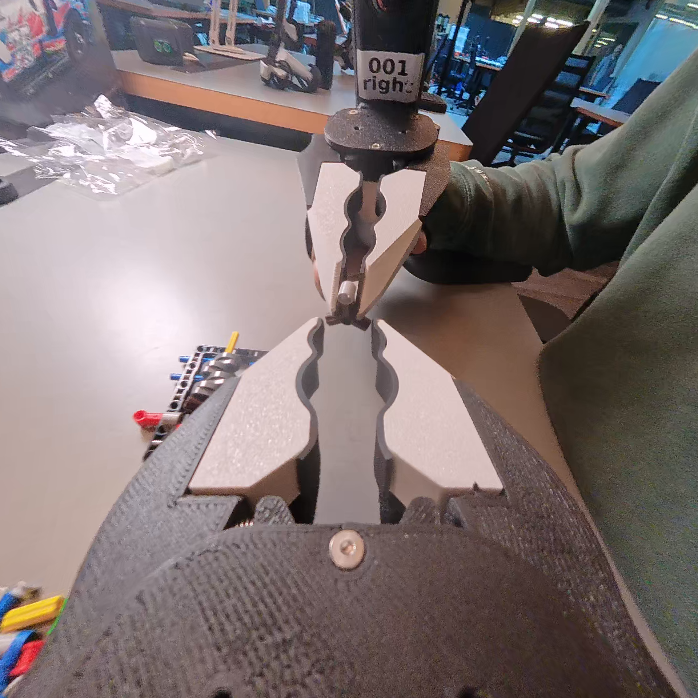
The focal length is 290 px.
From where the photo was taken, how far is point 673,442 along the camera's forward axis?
0.519 feet

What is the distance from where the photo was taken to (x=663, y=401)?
16.8 cm

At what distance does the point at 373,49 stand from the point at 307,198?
9.3 centimetres

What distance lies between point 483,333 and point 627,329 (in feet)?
0.351

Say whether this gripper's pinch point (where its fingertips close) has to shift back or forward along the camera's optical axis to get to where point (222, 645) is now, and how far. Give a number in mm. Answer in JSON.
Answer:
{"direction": "back", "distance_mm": 113}

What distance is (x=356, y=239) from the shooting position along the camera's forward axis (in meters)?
0.212

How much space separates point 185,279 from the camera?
27.3 cm

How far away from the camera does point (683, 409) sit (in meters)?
0.158

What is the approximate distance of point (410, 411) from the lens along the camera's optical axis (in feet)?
0.271

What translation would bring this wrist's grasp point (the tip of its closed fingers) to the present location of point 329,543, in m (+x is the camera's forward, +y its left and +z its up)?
(-0.102, 0.003, -0.048)

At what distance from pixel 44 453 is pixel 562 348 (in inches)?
14.25

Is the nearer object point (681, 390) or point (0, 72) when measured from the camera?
point (681, 390)

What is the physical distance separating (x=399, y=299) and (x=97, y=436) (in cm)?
26.1

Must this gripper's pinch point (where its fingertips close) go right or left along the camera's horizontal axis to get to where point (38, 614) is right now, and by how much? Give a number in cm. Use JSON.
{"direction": "left", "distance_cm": 12.3}

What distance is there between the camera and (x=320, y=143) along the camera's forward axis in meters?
0.189

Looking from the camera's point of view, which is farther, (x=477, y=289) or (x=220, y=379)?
(x=477, y=289)

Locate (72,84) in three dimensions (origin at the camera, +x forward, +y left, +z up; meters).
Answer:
(0.422, 0.398, 0.381)

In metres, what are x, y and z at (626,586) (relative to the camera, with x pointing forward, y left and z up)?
(0.161, -0.153, -0.131)

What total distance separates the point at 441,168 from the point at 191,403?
201 mm

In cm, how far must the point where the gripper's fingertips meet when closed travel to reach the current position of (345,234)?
4.7

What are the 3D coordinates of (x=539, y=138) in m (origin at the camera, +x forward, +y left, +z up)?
(2.703, -1.760, 1.945)

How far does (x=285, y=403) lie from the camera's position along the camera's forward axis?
3.35 inches

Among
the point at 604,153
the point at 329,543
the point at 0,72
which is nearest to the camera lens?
the point at 329,543

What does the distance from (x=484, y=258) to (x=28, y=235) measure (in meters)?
0.466

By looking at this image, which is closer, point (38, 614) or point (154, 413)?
point (38, 614)

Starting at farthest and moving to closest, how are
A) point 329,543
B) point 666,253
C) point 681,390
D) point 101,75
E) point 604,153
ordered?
1. point 101,75
2. point 604,153
3. point 666,253
4. point 681,390
5. point 329,543

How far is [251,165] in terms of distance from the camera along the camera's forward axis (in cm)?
48.3
